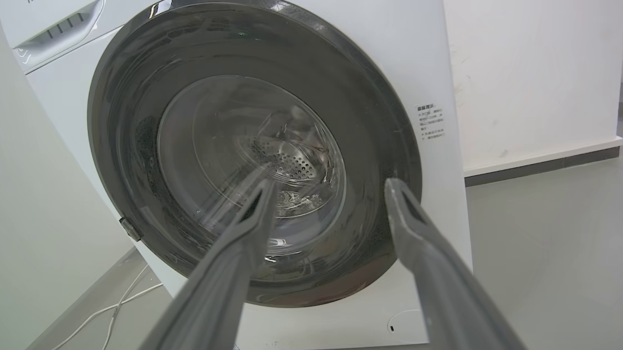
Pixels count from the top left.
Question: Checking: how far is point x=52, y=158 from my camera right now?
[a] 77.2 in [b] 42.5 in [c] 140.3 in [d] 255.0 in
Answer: b

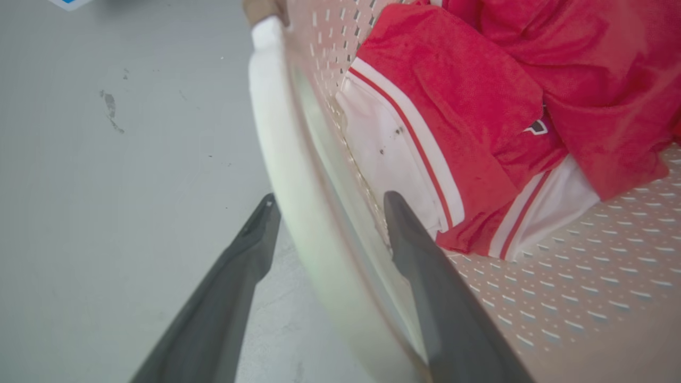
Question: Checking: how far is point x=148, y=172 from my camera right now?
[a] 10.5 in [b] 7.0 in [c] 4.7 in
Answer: a

